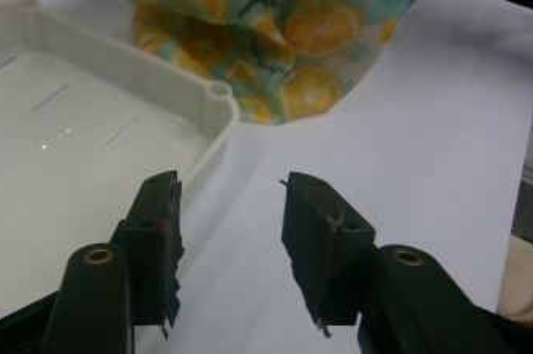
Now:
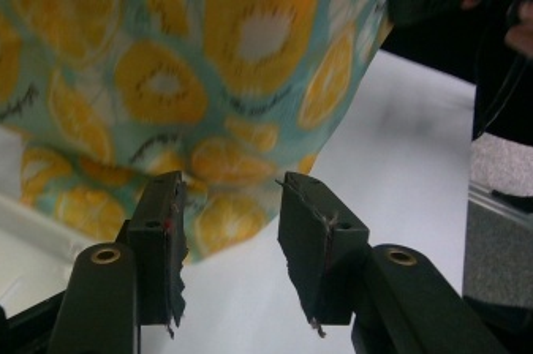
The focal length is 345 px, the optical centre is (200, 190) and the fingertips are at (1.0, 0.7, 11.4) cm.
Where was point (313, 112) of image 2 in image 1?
out of view
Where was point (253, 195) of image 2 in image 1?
[332, 69]
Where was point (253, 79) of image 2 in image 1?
out of view
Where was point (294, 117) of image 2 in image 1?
out of view
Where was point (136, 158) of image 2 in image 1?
[244, 12]
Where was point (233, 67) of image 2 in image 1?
out of view
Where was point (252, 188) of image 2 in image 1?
[332, 62]
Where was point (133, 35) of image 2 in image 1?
out of view
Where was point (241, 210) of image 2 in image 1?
[320, 83]
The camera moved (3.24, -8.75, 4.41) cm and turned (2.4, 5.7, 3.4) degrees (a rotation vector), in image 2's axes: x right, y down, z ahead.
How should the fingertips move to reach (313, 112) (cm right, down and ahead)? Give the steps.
In image 1: out of view, so can't triangulate
Depth by eye: about 16.3 cm
Right of the camera = (x - centre x) * depth / focal length = (313 - 200) * 16.3 / 345 = 5.3 cm
Down from the camera = (y - centre y) * depth / focal length = (112 - 190) * 16.3 / 345 = -3.7 cm
From the fingertips = (right, down, depth) - fingertips = (5.3, -3.7, 16.3) - (1.0, 0.7, 11.4) = (4.3, -4.4, 4.9) cm
Between the fingers? no
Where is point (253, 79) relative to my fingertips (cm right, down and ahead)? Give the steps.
In image 1: out of view, so can't triangulate
Depth by eye: about 13.9 cm
Right of the camera = (x - centre x) * depth / focal length = (253 - 200) * 13.9 / 345 = 2.1 cm
Down from the camera = (y - centre y) * depth / focal length = (79 - 190) * 13.9 / 345 = -4.5 cm
From the fingertips = (right, down, depth) - fingertips = (2.1, -4.5, 13.9) - (1.0, 0.7, 11.4) = (1.1, -5.2, 2.5) cm
Between the fingers? no
